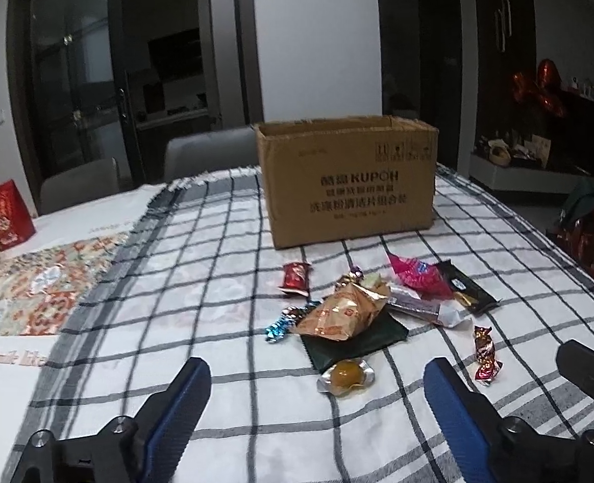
1. How far from the open cardboard box at x=350, y=180 is the red candy at x=296, y=277? Reply in plain English.
Measured in 3D, the distance from the red candy at x=296, y=277 to the open cardboard box at x=350, y=180 is 5.7 in.
2. Say whether the open cardboard box at x=350, y=180 sits closer to the lens than the round yellow sweet at x=347, y=375 does. (Y/N)
N
3. Tell me the distance from the viewpoint to the point at x=59, y=267. Reply in plain English.
The point at x=59, y=267 is at a depth of 18.7 in.
4. Depth to the brown twist candy at x=485, y=354, please. Reply in plain English.
Measured from the camera, the brown twist candy at x=485, y=354 is 8.7 in away.
5. I'd like the distance from the camera to the orange foil bag at x=344, y=313. Reply in plain English.
From where the picture was taken, the orange foil bag at x=344, y=313 is about 9.6 in away.
6. What is the depth value of the red candy at x=296, y=277? Reply in plain English.
The camera sees the red candy at x=296, y=277 at a depth of 13.4 in.
7. Tell me how far into the scene the point at x=290, y=37 sits, measured from the camera. Reply in plain English.
The point at x=290, y=37 lies at roughly 50.9 in from the camera.
